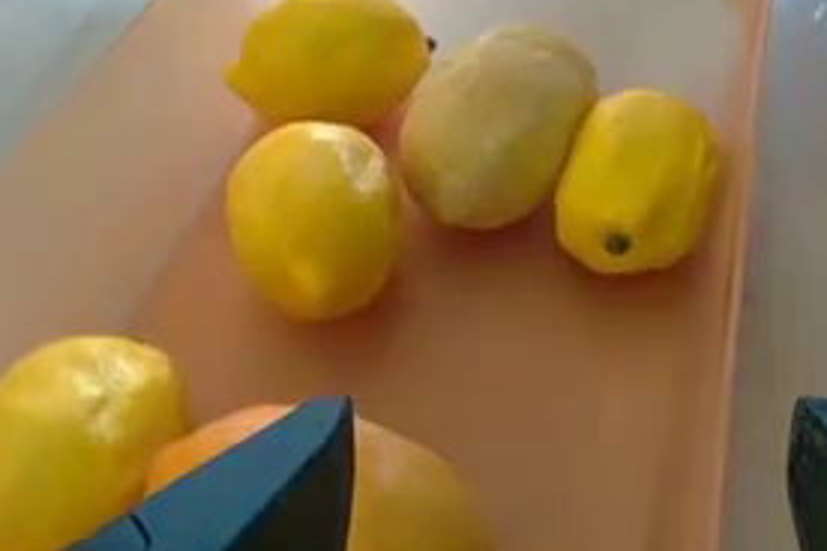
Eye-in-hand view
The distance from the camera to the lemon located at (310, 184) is 0.27 metres.
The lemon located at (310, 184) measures 0.05 metres across.
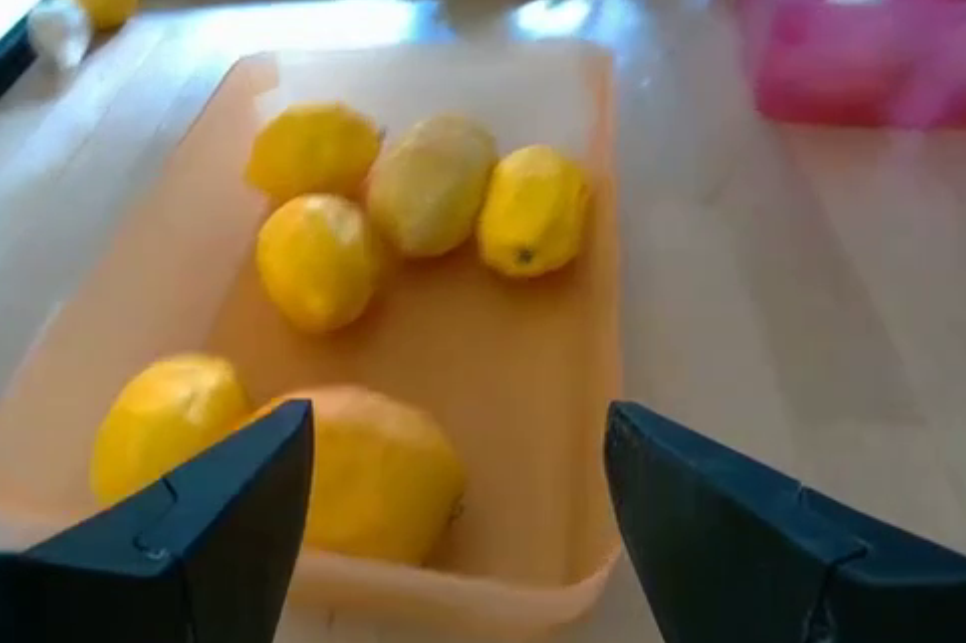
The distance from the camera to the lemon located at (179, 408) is 0.21 metres.
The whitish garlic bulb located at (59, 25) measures 0.05 metres across.
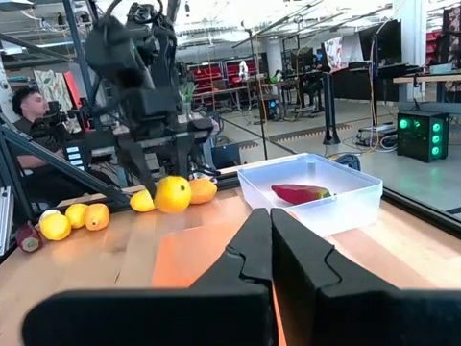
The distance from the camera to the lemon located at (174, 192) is 0.43 metres.
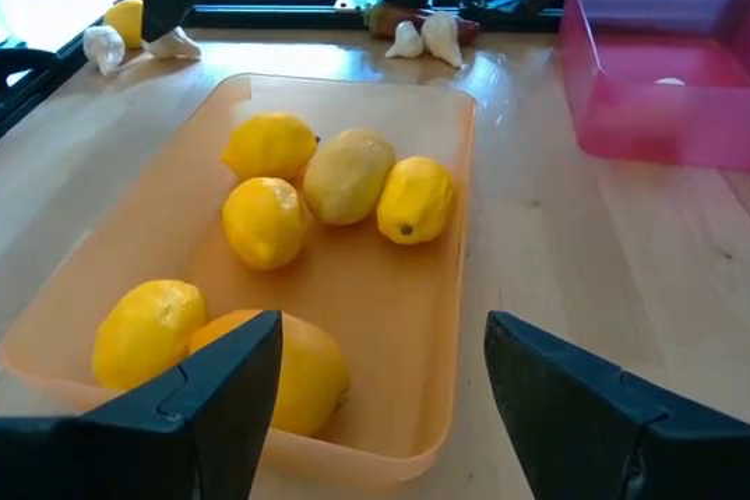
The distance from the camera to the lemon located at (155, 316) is 0.21 metres.
